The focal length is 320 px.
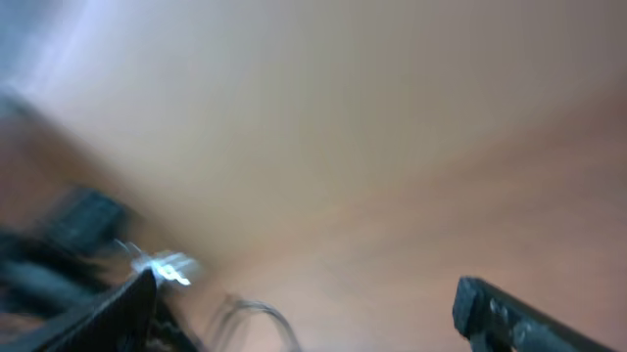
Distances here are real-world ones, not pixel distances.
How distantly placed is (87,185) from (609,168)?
1.21 meters

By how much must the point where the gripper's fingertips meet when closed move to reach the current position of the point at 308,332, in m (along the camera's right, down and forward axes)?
(-0.003, 0.193, 0.362)

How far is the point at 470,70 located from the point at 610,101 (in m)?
0.19

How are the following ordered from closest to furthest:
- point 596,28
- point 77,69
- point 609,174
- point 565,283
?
point 565,283, point 609,174, point 596,28, point 77,69

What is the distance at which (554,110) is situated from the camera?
0.50m

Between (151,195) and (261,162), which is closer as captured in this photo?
(261,162)

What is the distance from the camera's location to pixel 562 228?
329mm

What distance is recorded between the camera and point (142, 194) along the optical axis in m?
1.04

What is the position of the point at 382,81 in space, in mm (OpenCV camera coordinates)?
(132, -171, 578)

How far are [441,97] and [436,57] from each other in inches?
2.72

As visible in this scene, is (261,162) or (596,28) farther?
(261,162)

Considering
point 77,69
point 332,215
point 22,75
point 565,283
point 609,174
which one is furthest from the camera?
point 22,75

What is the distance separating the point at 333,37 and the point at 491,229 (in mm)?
408

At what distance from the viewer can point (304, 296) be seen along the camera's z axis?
0.55m

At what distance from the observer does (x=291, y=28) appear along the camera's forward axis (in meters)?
0.59

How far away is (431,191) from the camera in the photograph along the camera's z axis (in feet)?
1.86

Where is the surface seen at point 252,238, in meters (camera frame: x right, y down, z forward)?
(-0.171, 0.186, 0.940)

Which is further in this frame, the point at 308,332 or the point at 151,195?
the point at 151,195

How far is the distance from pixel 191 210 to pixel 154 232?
17.8 centimetres

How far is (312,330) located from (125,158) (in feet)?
2.71

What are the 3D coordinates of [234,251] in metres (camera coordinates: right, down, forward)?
(-0.239, 0.242, 1.006)

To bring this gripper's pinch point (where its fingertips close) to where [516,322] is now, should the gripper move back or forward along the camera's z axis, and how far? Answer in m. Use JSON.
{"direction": "back", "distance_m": 0.024}

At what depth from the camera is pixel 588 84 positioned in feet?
1.53

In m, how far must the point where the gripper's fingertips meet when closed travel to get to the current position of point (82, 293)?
0.31

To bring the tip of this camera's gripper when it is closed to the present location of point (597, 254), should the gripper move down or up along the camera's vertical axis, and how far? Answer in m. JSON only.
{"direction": "down", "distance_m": 0.037}

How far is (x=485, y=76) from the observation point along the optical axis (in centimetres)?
51.1

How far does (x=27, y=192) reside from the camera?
877 mm
